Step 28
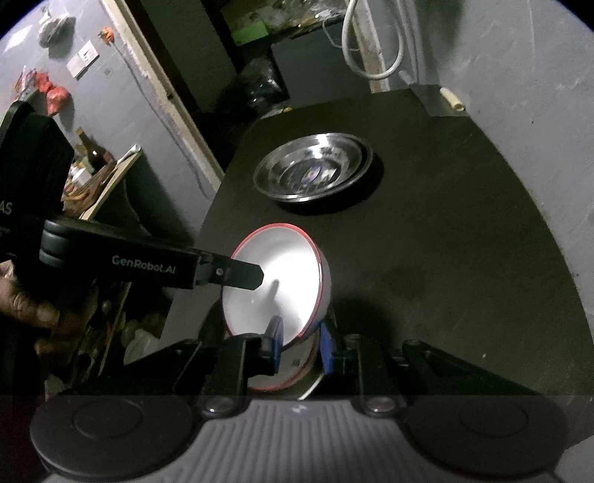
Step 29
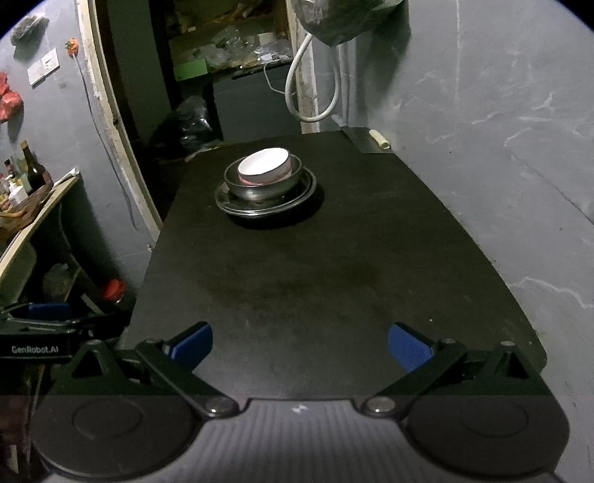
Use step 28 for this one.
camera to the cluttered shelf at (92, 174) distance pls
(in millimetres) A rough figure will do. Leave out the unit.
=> 952
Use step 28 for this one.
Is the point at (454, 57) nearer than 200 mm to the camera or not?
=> no
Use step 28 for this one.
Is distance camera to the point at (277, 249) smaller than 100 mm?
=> no
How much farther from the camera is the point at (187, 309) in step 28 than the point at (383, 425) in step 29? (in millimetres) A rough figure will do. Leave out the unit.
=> 273
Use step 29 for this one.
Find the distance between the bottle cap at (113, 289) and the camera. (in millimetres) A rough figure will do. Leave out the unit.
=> 1089
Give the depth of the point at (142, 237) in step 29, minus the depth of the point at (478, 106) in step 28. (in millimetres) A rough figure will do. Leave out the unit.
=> 762
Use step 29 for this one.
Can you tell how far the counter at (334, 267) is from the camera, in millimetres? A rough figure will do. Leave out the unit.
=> 332
